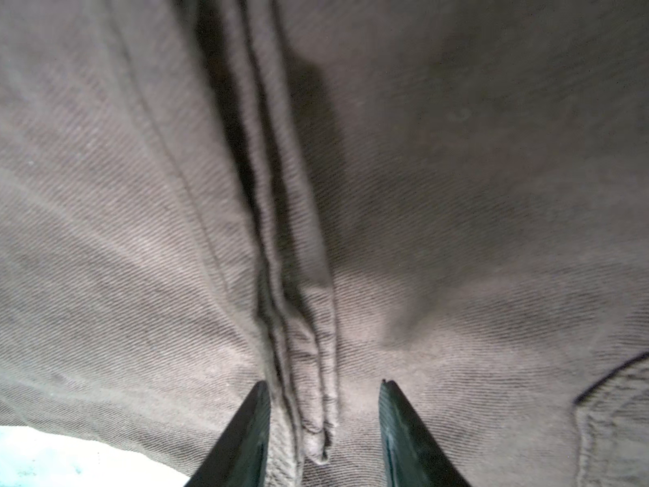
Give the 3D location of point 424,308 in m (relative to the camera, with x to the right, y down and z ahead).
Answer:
(0.034, 0.021, 0.095)

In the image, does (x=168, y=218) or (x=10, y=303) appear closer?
(x=168, y=218)

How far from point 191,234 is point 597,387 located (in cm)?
14.7

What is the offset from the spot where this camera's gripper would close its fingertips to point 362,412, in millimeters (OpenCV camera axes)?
(18, 21, 28)

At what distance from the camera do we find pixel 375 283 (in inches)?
3.61

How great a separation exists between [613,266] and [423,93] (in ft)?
0.237

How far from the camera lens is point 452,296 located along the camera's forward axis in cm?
9.2

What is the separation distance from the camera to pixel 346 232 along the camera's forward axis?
0.286 ft

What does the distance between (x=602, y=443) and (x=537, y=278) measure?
0.245 feet

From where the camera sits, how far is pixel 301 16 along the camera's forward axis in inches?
2.48

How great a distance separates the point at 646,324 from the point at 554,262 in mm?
35

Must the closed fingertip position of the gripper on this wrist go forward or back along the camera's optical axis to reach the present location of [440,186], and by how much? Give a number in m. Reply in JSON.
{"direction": "back", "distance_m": 0.018}

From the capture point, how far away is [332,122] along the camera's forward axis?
0.074m

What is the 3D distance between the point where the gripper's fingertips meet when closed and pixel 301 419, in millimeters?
39

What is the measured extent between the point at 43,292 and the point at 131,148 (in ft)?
0.254

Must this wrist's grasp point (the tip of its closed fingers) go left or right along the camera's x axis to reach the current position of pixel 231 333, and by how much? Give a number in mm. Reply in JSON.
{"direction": "left", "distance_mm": 35}

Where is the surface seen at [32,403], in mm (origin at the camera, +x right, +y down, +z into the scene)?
(-161, 82, 150)

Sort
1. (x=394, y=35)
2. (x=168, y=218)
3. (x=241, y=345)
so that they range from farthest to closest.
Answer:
(x=241, y=345)
(x=168, y=218)
(x=394, y=35)

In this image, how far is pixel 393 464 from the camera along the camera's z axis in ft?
0.280

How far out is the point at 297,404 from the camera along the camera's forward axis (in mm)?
119

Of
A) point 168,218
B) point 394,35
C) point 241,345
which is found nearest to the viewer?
point 394,35

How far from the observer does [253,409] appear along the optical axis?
0.266ft

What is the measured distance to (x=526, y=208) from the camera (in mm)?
75

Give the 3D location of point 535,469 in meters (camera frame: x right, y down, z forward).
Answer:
(0.092, 0.092, 0.120)

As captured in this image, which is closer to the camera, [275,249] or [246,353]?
[275,249]

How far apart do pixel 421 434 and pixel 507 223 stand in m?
0.059

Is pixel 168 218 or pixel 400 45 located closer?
pixel 400 45
